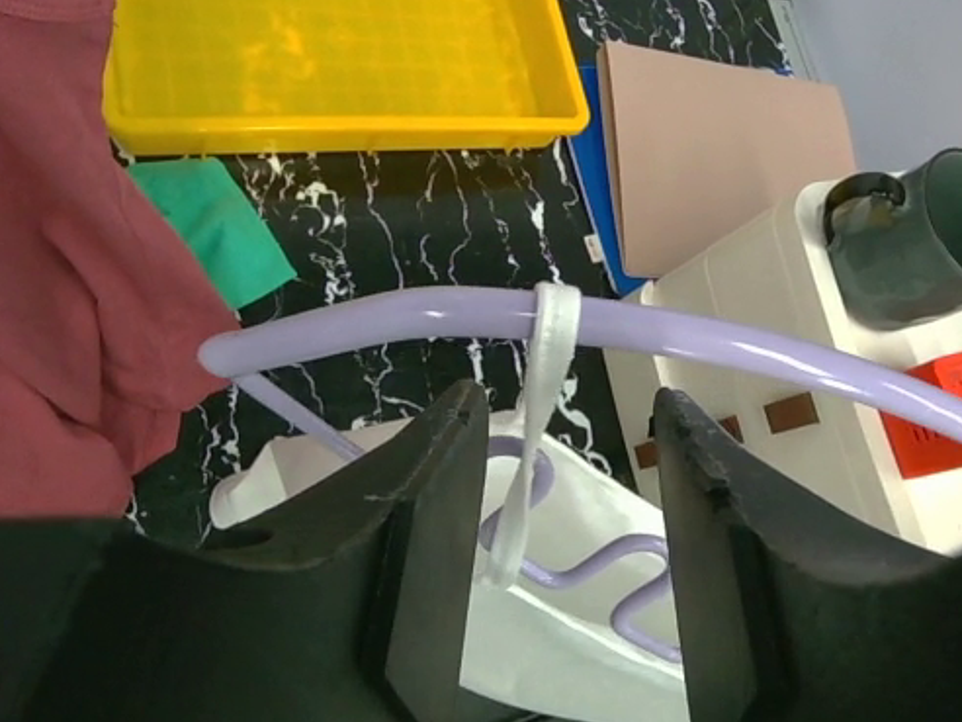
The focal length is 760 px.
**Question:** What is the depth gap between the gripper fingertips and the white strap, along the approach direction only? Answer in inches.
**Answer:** 0.2 inches.

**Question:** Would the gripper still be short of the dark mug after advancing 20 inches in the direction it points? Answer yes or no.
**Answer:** no

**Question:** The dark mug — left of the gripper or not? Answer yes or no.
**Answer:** no

